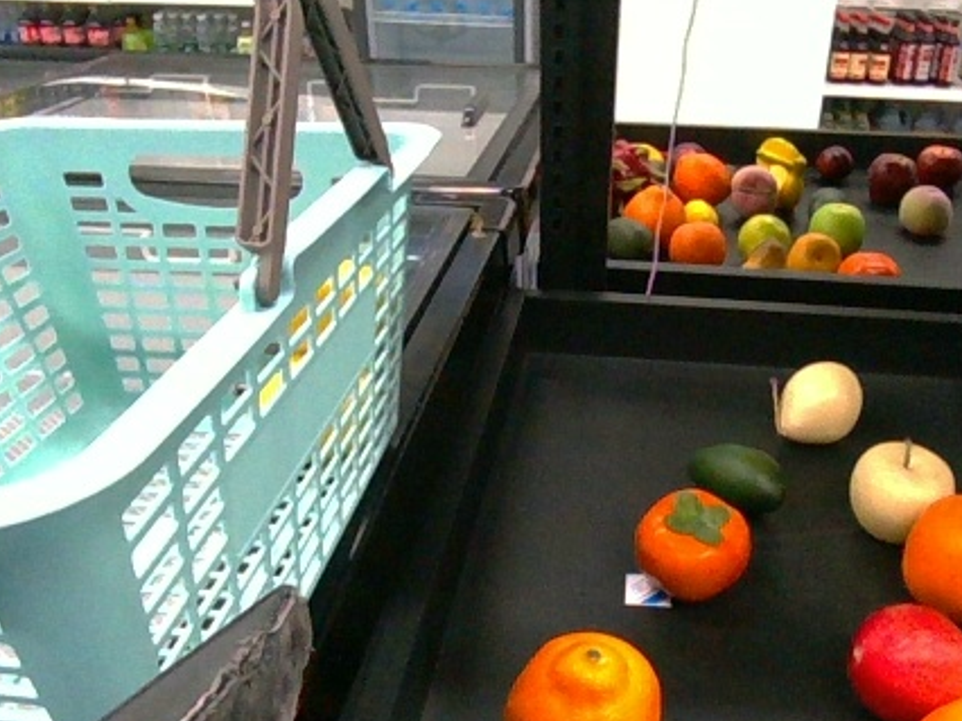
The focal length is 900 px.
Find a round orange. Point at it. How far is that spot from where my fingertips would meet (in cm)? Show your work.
Where the fingertips would meet: at (665, 623), depth ≈ 10.2 cm
Round orange: at (583, 701), depth ≈ 50.2 cm
Ahead = object depth - fingertip depth = 50.2 - 10.2 = 40.0 cm
Right of the fingertips ≈ -1.0 cm
Down from the fingertips ≈ 12.8 cm
Total distance = √(ahead² + right² + down²) = √(40.0² + (-1.0)² + 12.8²) = 42.0 cm
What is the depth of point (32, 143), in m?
0.53
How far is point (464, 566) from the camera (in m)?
0.72
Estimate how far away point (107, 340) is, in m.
0.58
